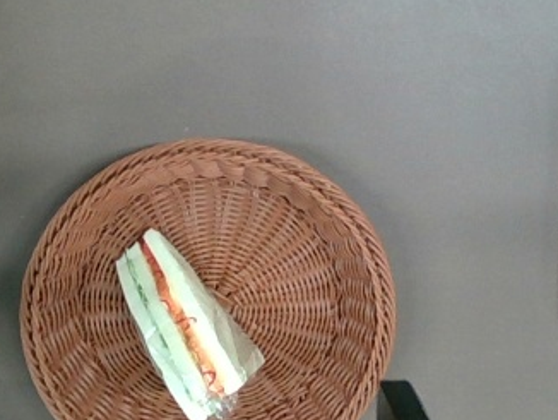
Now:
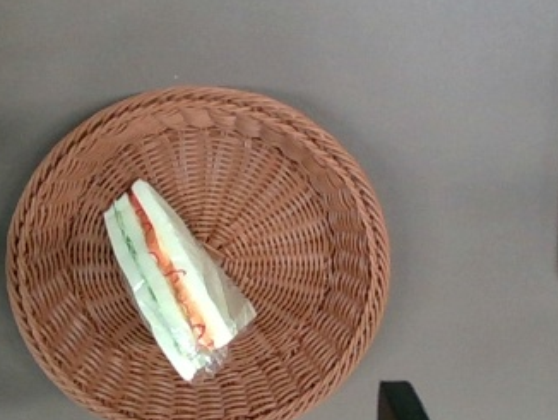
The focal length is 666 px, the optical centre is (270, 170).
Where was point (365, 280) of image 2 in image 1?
[371, 326]
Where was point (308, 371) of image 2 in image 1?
[316, 417]
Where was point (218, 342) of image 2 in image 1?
[228, 388]
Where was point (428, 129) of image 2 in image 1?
[431, 178]
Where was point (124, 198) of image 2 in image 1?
[135, 246]
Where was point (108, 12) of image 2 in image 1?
[122, 68]
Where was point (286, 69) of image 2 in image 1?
[293, 121]
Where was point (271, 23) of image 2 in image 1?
[277, 77]
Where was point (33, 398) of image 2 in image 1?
out of view
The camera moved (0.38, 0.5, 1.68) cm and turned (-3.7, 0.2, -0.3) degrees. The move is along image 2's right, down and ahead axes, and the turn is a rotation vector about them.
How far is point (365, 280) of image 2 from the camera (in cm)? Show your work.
In image 1: (371, 326)
Lens distortion: small
Without the rotation = (371, 326) rotated by (3.7, -0.2, 0.3) degrees = (367, 282)
Disparity in x = 367 - 365 = 2 px, too small to triangulate
Depth ~ 52.6 cm
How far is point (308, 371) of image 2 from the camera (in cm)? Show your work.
In image 1: (316, 417)
Lens distortion: small
Without the rotation = (316, 417) rotated by (3.7, -0.2, 0.3) degrees = (312, 369)
Disparity in x = 312 - 308 = 4 px, too small to triangulate
Depth ~ 55.4 cm
